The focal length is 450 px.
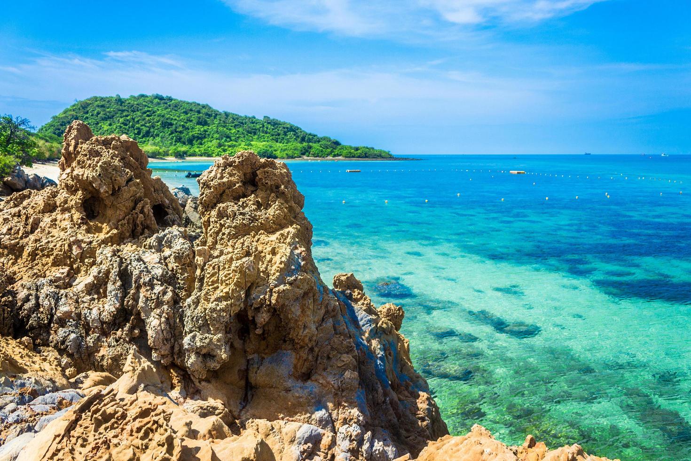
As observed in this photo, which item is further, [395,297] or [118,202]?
[395,297]

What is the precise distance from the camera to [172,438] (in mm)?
4145

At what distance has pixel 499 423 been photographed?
1157 centimetres

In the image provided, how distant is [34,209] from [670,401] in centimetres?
1677

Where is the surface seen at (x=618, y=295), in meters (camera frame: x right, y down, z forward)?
(13.12, 3.13, 21.70)

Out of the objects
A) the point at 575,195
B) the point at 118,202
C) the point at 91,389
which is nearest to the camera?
the point at 91,389

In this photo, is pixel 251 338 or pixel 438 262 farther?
pixel 438 262

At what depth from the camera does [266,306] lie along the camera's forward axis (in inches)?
269

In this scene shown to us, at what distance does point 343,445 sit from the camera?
6.09 meters

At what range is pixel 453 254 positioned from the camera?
1193 inches

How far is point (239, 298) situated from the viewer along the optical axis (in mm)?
6754

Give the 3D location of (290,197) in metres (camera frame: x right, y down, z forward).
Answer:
(-1.01, -0.60, 8.22)

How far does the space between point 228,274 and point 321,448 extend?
2.80 metres

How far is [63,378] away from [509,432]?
32.5 feet

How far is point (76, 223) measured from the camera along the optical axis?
8305 mm

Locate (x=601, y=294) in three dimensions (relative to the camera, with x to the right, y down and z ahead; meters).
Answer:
(12.44, 3.09, 21.91)

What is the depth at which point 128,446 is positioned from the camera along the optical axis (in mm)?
4117

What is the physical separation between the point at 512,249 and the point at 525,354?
17750mm

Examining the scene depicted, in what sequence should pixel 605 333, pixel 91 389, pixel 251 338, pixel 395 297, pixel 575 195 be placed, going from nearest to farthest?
pixel 91 389 → pixel 251 338 → pixel 605 333 → pixel 395 297 → pixel 575 195

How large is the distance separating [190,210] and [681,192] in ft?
279

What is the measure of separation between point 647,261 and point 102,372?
31.2 m

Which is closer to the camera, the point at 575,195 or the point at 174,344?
the point at 174,344

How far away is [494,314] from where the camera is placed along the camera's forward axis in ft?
62.8
